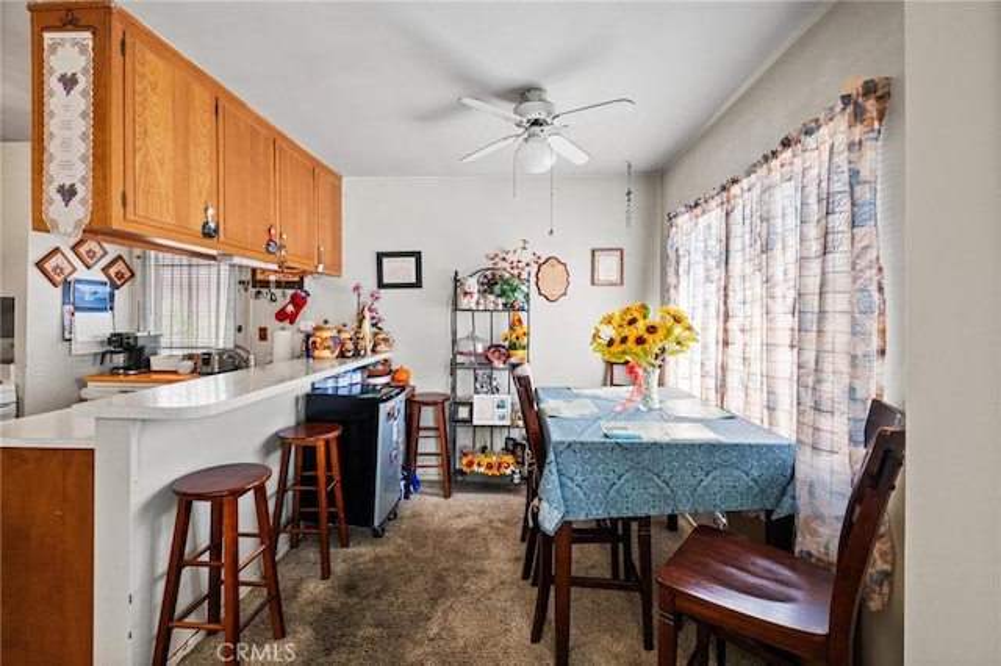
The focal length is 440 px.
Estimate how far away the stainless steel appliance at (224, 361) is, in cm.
350.4
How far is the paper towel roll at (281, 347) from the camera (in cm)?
329.9
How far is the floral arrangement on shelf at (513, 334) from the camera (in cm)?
349.8
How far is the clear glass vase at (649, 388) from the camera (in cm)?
223.2
